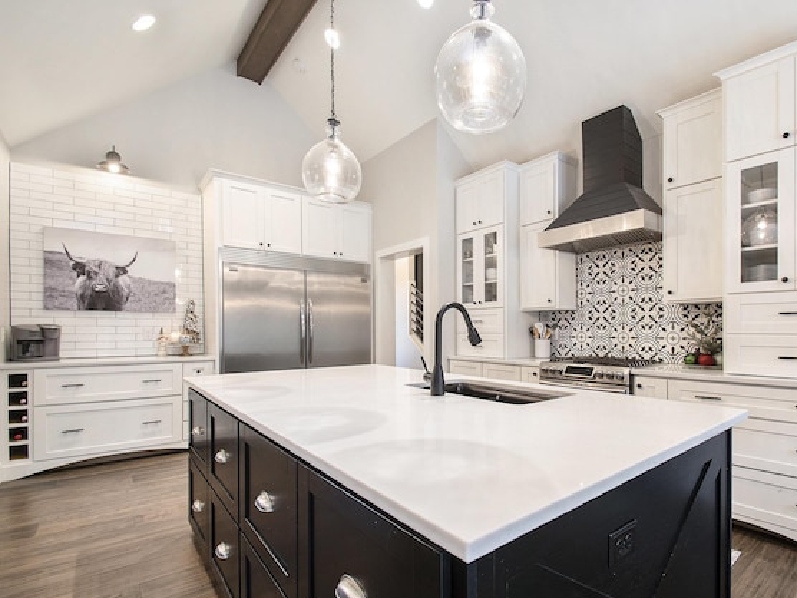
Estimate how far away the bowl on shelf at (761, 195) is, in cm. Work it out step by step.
Opposite edges: (747, 197), (776, 193)
Real span ≈ 16.4 cm
Span in the image = √((776 - 747)² + (197 - 193)²) = 29 px
Focal length ≈ 440 px
Depth = focal length × real span / span in the image = 440 × 16.4 / 29 = 248.8 cm
